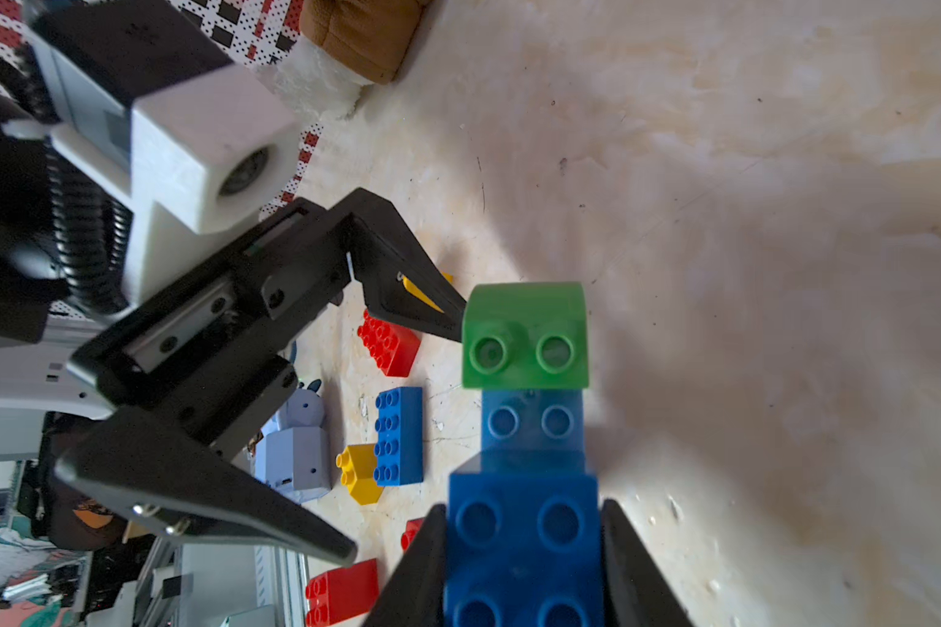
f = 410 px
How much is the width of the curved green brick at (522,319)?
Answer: 3 centimetres.
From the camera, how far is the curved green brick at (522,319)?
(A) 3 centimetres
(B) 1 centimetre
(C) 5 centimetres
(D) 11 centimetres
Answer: D
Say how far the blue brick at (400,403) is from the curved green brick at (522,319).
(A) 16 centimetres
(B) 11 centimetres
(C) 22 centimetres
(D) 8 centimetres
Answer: C
